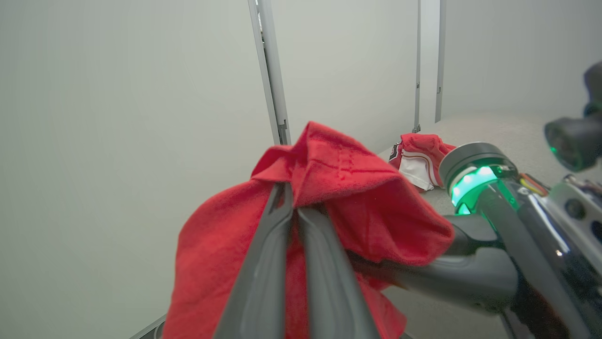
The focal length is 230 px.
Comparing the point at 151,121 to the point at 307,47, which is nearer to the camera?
the point at 151,121

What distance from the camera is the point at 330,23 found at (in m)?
0.853

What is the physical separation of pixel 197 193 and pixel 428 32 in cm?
144.6

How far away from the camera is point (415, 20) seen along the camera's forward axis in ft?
4.161

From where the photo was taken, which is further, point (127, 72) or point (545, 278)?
point (127, 72)

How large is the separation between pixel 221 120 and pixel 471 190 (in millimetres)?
634

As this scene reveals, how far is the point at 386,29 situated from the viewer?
1.099 metres

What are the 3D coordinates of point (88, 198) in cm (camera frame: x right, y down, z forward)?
(-46.3, 8.0, 48.3)

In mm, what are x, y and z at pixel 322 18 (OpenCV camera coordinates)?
(78, -521, 824)

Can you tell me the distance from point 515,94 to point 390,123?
0.575 m

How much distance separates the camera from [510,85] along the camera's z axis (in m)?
1.048

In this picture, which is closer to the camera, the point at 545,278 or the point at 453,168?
the point at 545,278

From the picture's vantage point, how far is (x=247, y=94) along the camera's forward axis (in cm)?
69.6

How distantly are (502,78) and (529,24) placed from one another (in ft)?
0.786

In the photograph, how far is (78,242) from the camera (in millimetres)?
482

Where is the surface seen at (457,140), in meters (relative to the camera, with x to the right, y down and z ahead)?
(0.515, -0.072, 0.745)

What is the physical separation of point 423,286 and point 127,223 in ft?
2.162

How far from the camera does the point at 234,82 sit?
2.167ft

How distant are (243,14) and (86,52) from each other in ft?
1.271

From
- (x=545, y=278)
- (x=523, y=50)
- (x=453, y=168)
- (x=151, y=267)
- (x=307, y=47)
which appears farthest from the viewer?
(x=523, y=50)

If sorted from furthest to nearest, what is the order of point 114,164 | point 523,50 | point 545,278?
1. point 523,50
2. point 114,164
3. point 545,278

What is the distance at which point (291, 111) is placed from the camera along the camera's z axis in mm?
819

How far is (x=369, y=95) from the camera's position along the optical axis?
1117 mm
